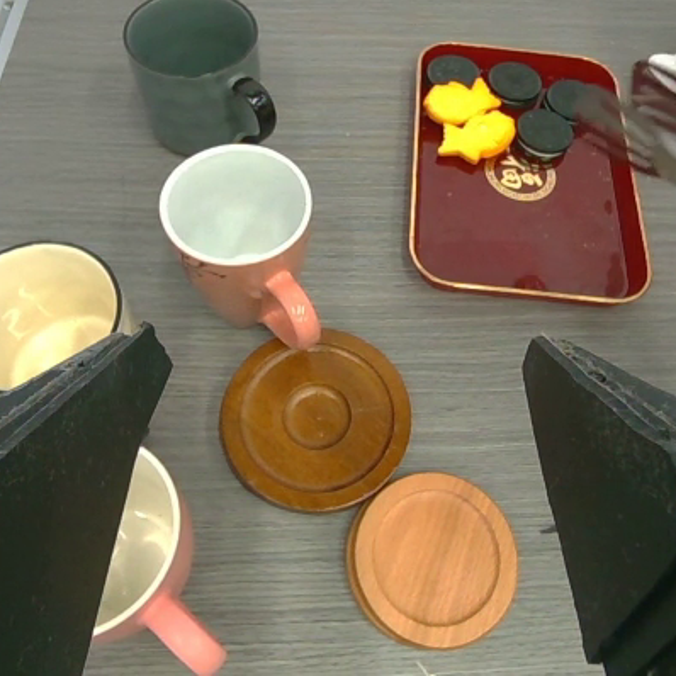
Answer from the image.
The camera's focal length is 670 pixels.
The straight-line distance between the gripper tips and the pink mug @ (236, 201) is 0.274 m.
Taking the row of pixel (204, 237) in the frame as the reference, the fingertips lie below it.
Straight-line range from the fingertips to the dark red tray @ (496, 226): 0.357 m.
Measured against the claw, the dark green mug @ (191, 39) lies left.
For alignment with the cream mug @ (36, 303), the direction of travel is left.
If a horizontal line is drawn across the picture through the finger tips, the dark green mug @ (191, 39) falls above it.
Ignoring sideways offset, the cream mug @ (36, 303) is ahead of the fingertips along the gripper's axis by 0.149 m.
